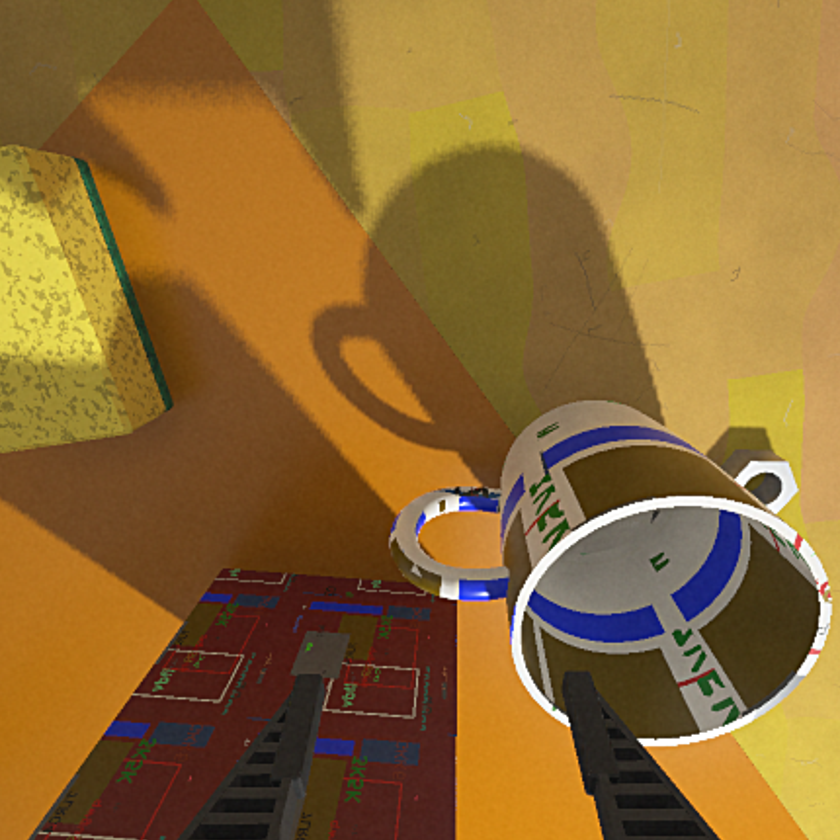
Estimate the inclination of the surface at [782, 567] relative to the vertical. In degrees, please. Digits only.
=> 0
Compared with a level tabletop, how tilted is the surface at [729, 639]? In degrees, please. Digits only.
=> 89
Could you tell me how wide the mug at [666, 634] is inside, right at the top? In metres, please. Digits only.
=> 0.08
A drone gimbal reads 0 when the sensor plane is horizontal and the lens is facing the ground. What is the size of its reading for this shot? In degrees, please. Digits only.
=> 19
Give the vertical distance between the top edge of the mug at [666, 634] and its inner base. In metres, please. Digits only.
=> 0.10
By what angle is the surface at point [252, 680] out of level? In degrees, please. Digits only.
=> 90
